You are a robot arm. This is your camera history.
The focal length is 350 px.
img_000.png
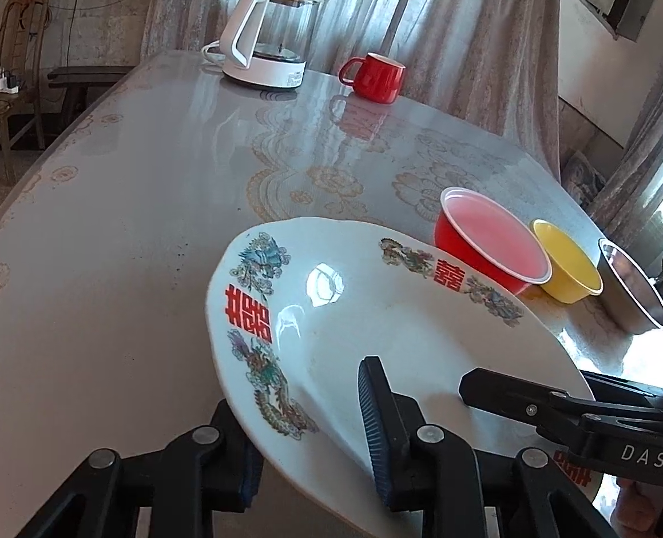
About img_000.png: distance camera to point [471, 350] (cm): 18.6
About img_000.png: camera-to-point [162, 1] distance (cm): 115.0
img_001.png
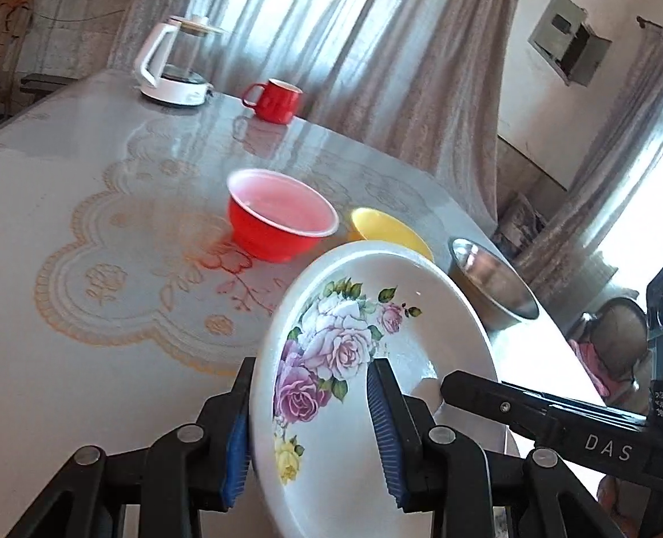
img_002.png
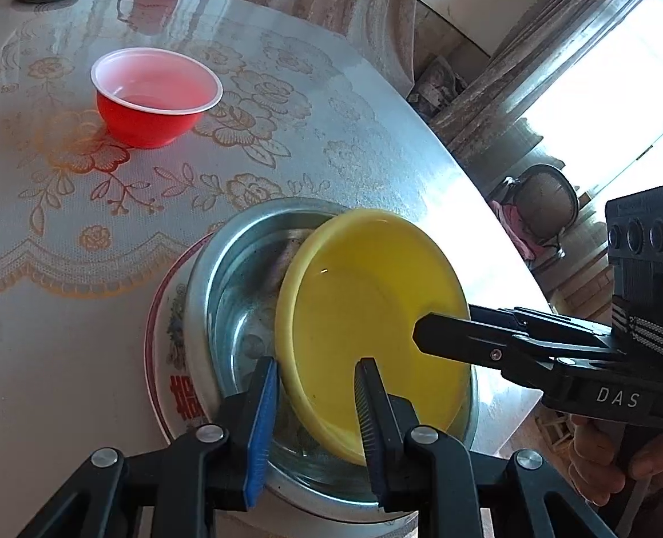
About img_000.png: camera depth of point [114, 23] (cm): 119.7
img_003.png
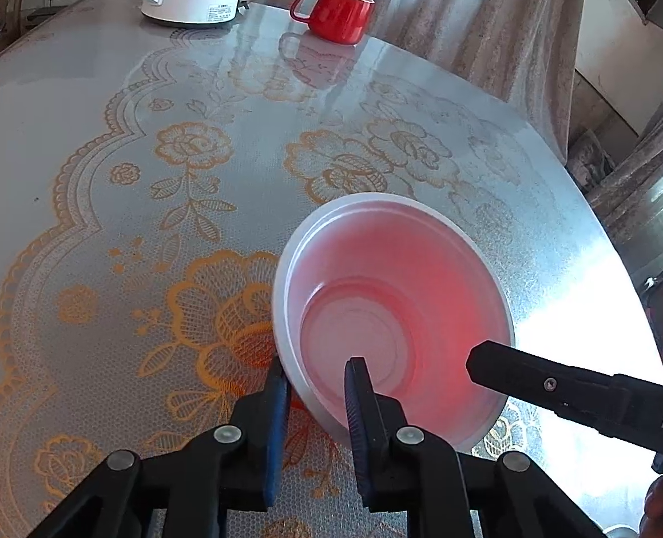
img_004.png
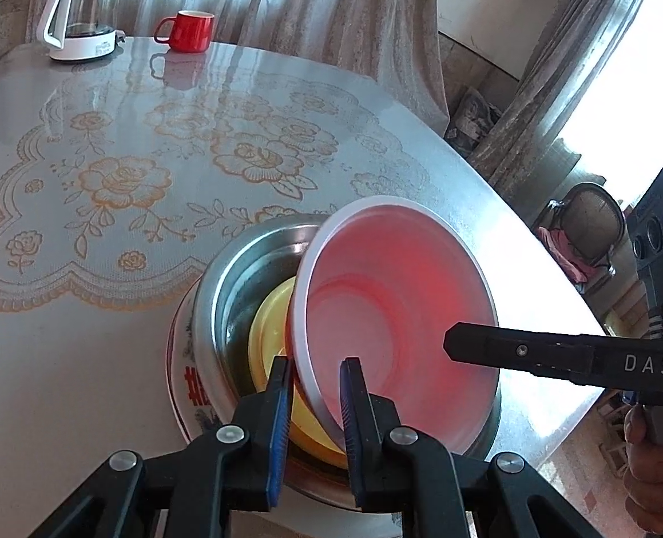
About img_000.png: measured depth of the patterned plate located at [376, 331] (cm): 17.7
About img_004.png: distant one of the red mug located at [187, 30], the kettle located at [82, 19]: red mug
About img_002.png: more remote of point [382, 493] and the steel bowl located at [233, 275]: steel bowl located at [233, 275]
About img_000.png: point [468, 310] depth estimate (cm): 19.7
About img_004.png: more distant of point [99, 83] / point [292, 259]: point [99, 83]
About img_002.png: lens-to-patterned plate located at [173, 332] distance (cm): 14.6
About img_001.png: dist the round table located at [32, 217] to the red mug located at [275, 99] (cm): 56.8
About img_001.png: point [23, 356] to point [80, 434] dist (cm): 6.5
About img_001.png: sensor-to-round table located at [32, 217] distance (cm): 22.4
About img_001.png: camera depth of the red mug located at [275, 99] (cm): 67.5
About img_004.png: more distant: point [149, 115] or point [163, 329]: point [149, 115]
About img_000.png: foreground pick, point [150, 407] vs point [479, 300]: point [150, 407]
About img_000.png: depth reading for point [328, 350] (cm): 15.5
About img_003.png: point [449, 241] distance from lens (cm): 16.7
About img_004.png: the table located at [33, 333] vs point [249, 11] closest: table located at [33, 333]
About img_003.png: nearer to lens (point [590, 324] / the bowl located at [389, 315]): bowl located at [389, 315]
